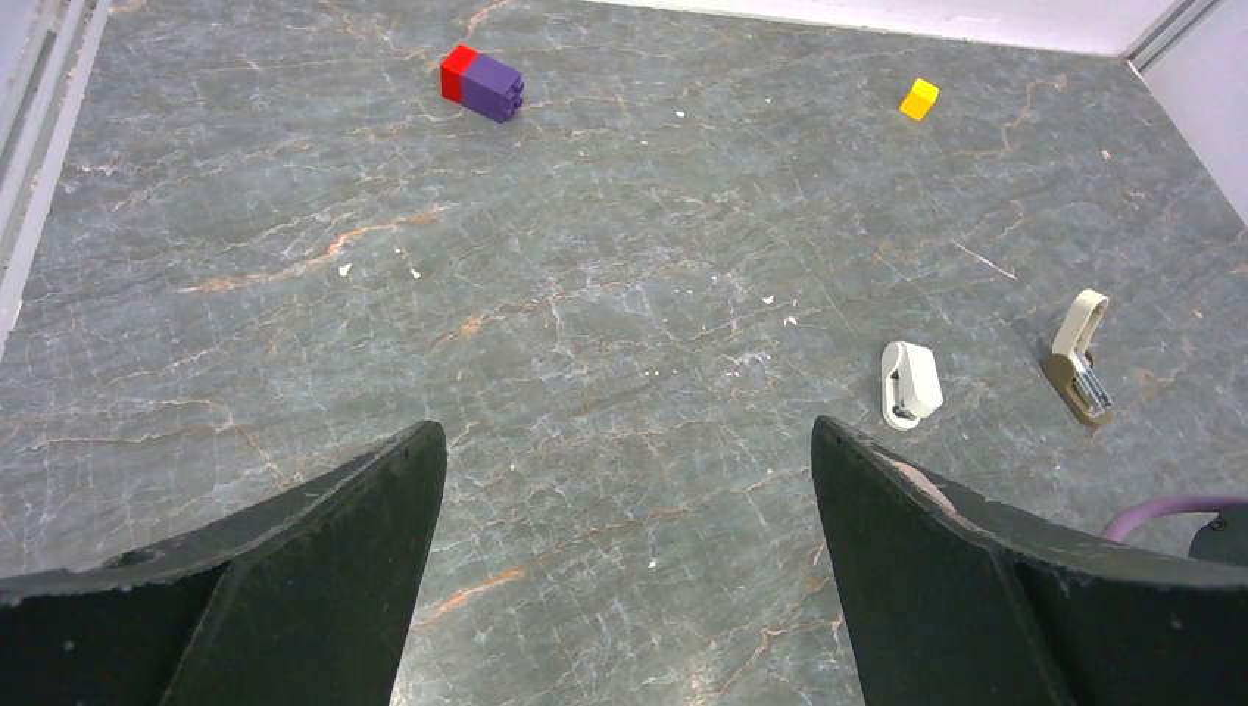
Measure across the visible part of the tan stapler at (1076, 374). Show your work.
Real size: about 9.5 cm
Endpoints: (1073, 304), (1078, 418)
Size in the image = sqrt((1078 - 1073)^2 + (418 - 304)^2) = 114 px
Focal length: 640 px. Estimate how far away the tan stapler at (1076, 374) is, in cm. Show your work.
Distance = focal length * real size / size in the image = 640 * 9.5 / 114 = 53.3 cm
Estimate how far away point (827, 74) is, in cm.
65.4
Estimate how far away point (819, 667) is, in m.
0.386
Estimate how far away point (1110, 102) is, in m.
0.750
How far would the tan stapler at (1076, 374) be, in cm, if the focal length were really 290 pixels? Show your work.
Distance = focal length * real size / size in the image = 290 * 9.5 / 114 = 24.2 cm
